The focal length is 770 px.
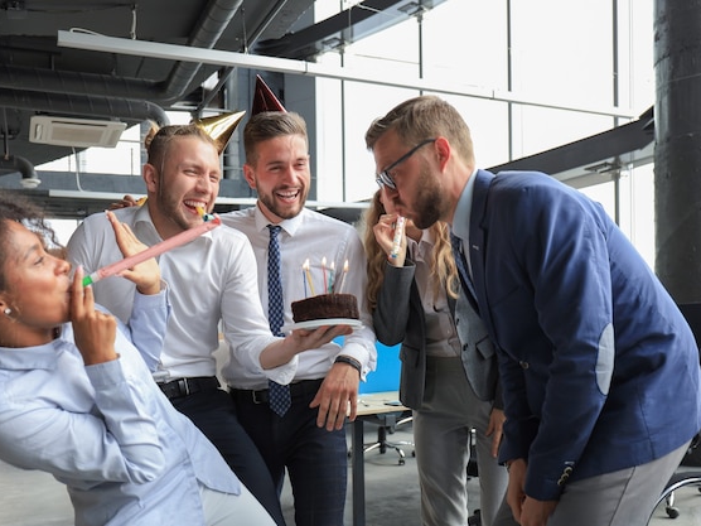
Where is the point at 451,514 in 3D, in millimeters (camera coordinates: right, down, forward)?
(346, 855, 2624)

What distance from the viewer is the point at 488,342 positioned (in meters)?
2.37

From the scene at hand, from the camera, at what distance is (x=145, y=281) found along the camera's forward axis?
5.37 feet

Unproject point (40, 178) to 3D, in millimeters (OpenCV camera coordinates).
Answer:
(-5716, -1560, 14200)

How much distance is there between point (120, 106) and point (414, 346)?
990 cm

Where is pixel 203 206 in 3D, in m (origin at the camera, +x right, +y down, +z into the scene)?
(-0.39, -0.15, 2.02)

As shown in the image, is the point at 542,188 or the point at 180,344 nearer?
the point at 542,188

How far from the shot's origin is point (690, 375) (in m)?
1.62

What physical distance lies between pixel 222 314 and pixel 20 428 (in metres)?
0.80

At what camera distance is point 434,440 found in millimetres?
2636

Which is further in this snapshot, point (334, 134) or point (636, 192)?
point (334, 134)

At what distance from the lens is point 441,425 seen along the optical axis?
104 inches

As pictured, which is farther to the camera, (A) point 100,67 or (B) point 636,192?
(A) point 100,67

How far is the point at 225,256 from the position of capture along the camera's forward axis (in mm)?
2036

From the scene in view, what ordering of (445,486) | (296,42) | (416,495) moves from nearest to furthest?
1. (445,486)
2. (416,495)
3. (296,42)

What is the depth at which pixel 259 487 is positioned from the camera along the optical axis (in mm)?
1898

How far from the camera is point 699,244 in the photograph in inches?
246

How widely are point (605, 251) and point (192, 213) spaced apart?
3.40 feet

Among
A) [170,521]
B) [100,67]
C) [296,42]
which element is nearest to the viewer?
[170,521]

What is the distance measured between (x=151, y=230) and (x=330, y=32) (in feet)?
39.8

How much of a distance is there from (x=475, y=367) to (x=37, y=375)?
1364mm

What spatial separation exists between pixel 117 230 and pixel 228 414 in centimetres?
63

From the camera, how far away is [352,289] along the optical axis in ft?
7.46
